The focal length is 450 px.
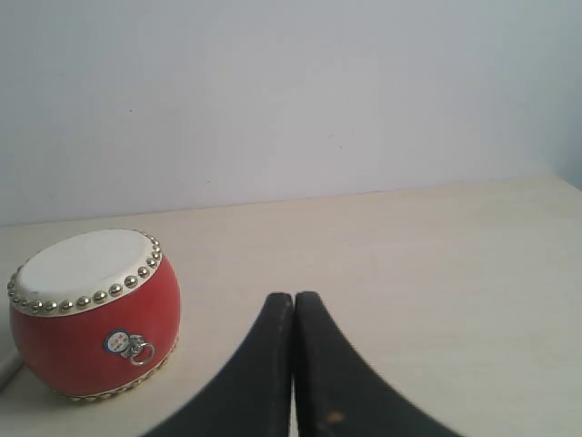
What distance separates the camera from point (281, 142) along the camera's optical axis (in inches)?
26.44

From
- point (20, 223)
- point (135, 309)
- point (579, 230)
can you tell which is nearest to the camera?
point (135, 309)

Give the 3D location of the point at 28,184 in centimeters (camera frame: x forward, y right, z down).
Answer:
(69.1, -39.8, -2.5)

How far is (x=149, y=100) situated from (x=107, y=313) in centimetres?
37.8

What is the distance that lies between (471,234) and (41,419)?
0.49 m

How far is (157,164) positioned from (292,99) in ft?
0.74

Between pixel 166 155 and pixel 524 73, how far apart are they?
0.53 m

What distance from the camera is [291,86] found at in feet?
2.08

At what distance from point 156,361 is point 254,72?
0.40 metres

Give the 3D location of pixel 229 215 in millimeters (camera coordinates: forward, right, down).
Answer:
(680, -91, 23)

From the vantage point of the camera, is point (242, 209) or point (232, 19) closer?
point (232, 19)

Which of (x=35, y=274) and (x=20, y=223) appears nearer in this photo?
(x=35, y=274)

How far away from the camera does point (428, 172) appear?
0.70m

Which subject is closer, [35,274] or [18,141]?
[35,274]

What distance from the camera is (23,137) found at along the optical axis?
658 millimetres

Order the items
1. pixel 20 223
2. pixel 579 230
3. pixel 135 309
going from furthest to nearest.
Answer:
pixel 20 223 → pixel 579 230 → pixel 135 309

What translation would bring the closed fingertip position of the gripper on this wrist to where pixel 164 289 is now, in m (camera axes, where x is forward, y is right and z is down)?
(0.262, -0.108, 0.042)

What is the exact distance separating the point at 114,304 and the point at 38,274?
72 millimetres

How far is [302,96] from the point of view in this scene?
2.105ft

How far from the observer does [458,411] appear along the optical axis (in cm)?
33.8

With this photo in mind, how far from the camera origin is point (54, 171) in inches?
26.88

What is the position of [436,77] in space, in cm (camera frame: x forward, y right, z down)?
(63.5, 20.8, -17.3)

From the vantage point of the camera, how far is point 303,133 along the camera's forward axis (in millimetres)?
666

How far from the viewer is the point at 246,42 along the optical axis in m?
0.61

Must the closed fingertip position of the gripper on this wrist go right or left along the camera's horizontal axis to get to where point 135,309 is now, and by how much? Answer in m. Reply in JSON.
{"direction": "left", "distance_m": 0.123}

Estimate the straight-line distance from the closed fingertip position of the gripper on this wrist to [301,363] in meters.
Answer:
0.03

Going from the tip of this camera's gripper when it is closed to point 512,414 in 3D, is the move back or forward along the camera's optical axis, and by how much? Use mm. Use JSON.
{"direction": "forward", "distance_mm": 212}
